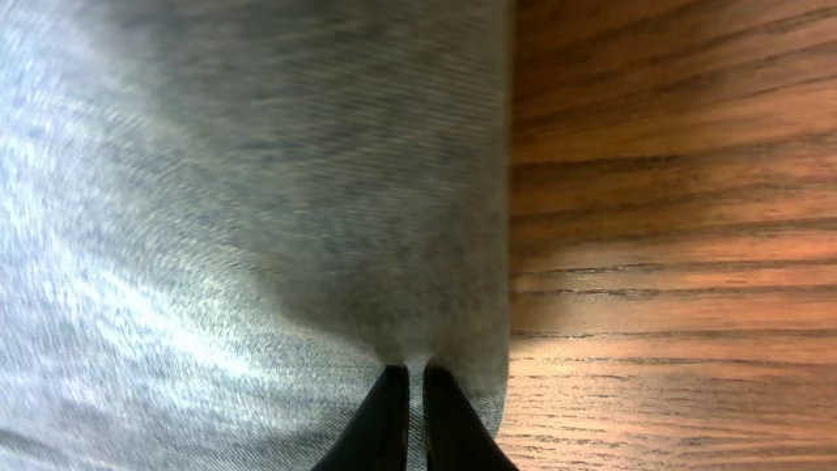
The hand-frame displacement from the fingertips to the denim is 1.1 inches left, 2.1 inches up and 0.2 inches forward.
